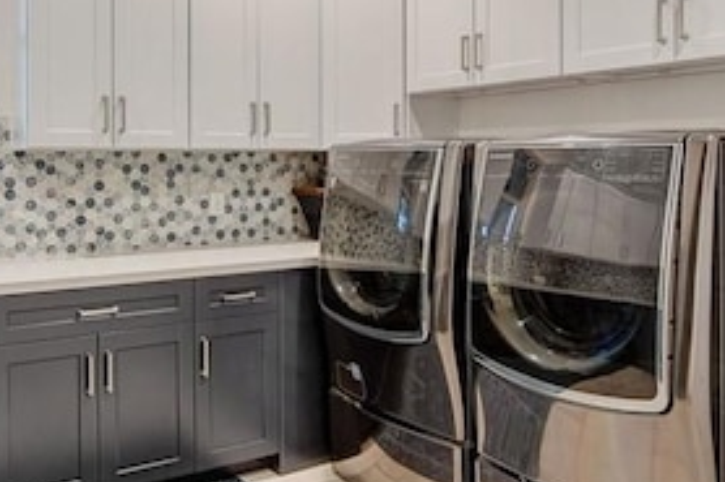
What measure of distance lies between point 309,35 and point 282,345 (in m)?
1.45

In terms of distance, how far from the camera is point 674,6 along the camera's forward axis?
2.56 metres

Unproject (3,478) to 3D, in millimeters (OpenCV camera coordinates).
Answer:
(-1225, 802, 2554)

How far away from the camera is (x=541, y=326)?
2.42 m

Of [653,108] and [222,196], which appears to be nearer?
[653,108]

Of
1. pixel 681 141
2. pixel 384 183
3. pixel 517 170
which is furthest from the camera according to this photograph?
pixel 384 183

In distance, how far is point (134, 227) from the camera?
3424 millimetres

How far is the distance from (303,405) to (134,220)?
3.66 feet

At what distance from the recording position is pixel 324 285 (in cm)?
319

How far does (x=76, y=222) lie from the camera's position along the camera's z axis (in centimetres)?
324

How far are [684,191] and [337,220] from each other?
141 centimetres

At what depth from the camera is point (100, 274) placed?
2.70 meters

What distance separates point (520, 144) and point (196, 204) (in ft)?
5.72

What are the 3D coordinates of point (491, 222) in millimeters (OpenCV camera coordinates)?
(395, -69, 2520)

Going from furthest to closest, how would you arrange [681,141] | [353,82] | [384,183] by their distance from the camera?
[353,82]
[384,183]
[681,141]

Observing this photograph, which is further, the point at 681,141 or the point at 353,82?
the point at 353,82

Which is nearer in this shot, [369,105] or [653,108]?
[653,108]

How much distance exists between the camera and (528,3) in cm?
304

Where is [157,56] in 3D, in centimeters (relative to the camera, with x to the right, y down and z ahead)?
(-88, -79, 311)

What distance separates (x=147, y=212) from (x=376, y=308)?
1.22 m

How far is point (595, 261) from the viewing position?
223 cm

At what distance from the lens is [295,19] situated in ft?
11.5

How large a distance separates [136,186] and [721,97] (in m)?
2.36
